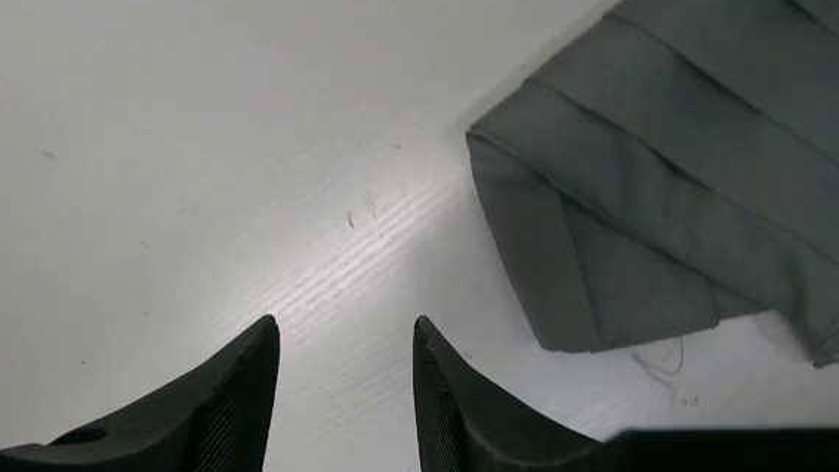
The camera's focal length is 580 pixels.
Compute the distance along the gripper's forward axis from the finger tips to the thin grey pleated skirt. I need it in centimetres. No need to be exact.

about 13 cm

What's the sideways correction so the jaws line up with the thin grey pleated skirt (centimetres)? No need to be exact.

right: 15 cm

